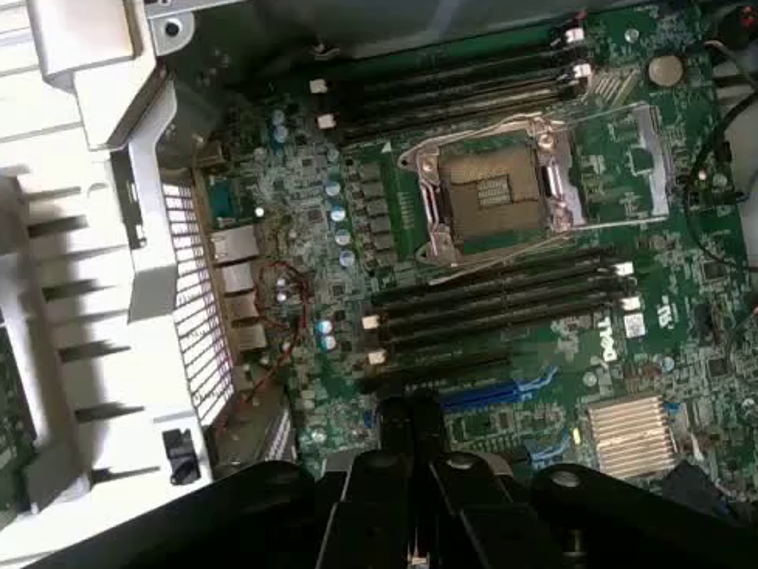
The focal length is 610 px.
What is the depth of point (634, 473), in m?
0.35
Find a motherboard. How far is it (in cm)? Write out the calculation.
Pixel: (459, 206)
Edges: (445, 44), (523, 470)
Size in pixels = √((523 − 445)² + (470 − 44)²) = 433 px
True size ≈ 25.5 cm
Distance from the camera = focal length × true size / size in pixels = 610 × 25.5 / 433 = 35.9 cm
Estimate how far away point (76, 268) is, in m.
0.38
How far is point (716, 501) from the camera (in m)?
0.31
